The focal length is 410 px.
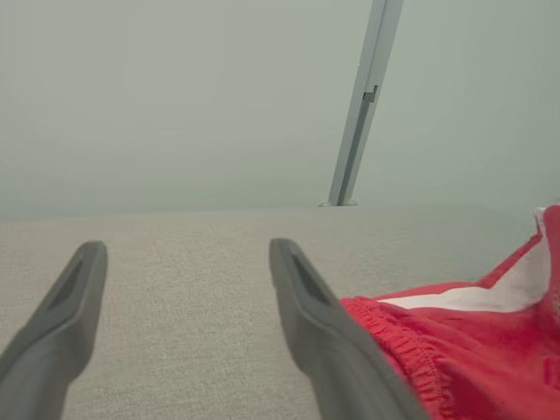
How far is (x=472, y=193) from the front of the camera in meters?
1.172

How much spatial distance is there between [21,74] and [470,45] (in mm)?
897

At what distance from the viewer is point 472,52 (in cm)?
97.6

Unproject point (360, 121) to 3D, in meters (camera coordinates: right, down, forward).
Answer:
(0.164, -0.189, 0.935)

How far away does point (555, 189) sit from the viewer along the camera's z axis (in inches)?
51.52

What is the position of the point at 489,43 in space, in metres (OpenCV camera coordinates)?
(0.441, -0.358, 0.986)

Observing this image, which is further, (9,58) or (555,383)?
(9,58)

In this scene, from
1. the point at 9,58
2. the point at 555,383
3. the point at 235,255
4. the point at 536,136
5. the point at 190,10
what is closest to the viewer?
the point at 555,383

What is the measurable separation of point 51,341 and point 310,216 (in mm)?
500

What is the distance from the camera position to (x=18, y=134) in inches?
25.10

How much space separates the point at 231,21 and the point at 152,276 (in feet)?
1.766

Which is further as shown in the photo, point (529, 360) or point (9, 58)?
point (9, 58)

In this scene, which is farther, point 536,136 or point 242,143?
point 536,136

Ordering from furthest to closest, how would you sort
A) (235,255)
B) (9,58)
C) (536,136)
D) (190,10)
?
(536,136) > (190,10) > (9,58) > (235,255)

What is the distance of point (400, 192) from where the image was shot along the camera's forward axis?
107.1 centimetres

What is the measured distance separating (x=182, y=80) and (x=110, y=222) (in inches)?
14.49

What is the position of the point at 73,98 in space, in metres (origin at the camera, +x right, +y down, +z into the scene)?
(-0.352, -0.194, 0.656)

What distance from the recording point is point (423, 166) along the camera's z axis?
1063mm

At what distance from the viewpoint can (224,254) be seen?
41.6cm

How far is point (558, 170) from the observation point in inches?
50.42

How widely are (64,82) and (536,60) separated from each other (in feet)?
3.408

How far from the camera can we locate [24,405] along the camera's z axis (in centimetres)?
5.6

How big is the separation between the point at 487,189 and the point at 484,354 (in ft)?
3.270
